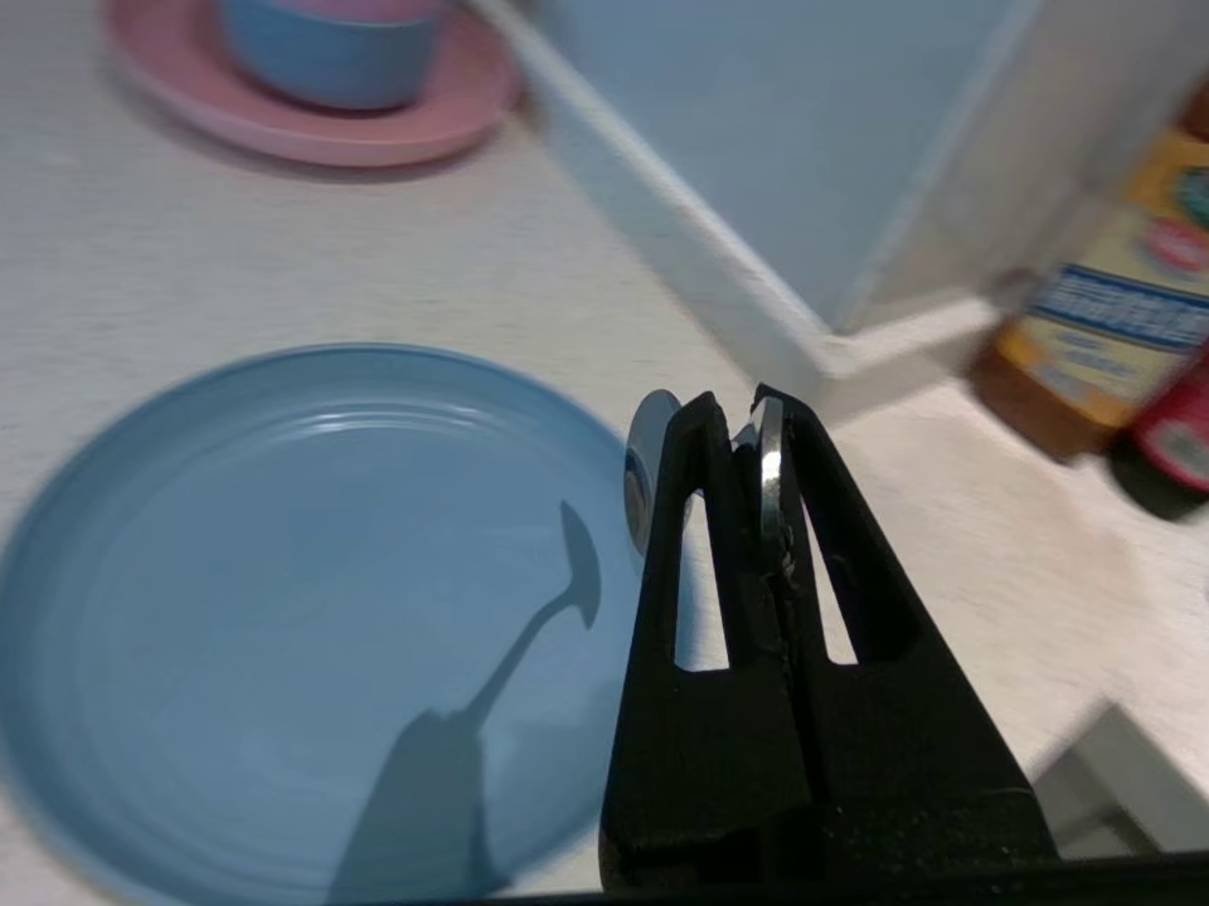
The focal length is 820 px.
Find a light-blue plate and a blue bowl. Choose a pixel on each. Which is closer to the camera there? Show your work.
Light-blue plate: pixel (265, 604), depth ≈ 26.0 cm
Blue bowl: pixel (329, 52), depth ≈ 40.8 cm
Depths: 26.0 < 40.8
Answer: light-blue plate
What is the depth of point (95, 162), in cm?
37.3
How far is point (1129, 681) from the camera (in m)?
0.357
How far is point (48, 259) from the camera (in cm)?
32.9
